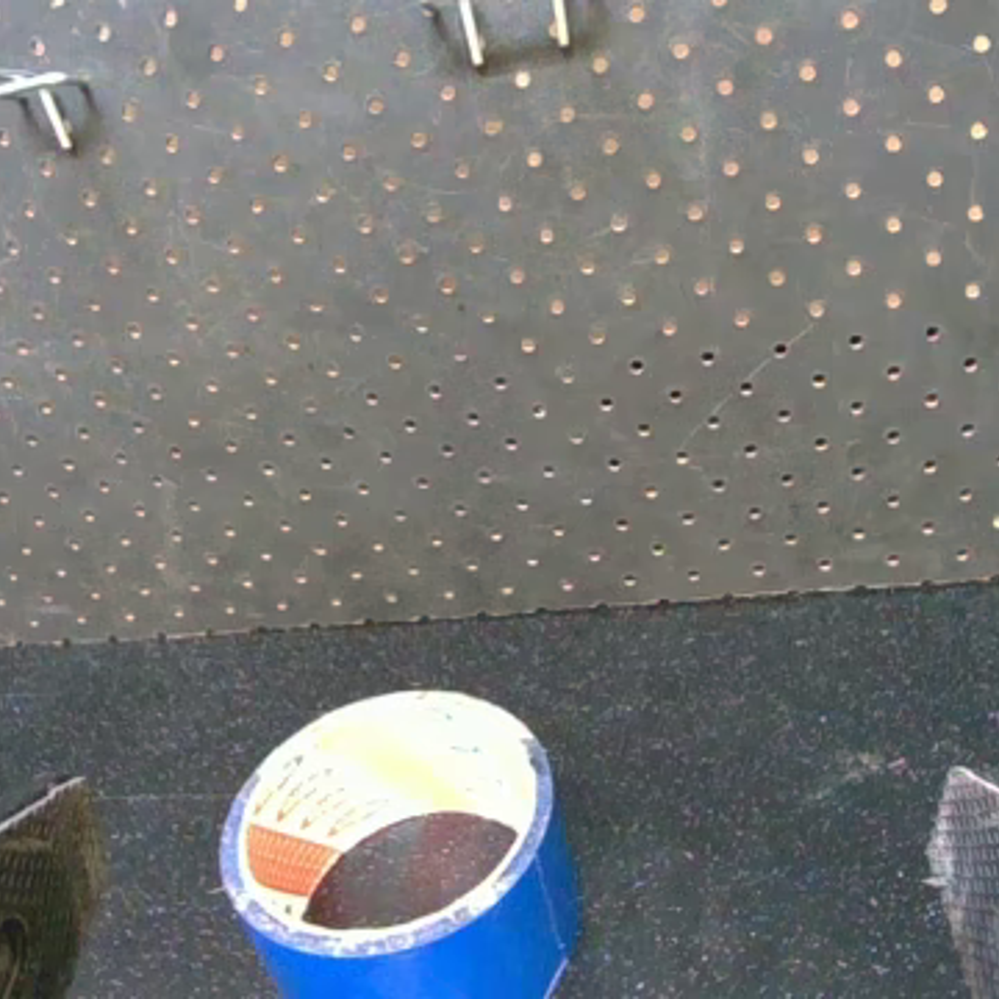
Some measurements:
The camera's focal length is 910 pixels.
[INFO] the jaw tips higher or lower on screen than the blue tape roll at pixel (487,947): Higher
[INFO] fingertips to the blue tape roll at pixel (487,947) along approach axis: 6.6 cm
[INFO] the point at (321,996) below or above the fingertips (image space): Below
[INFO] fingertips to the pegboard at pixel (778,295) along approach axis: 23.9 cm
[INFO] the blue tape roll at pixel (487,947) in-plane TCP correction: Left 0.8 cm, then down 11.9 cm
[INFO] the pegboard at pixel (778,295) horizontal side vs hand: Right
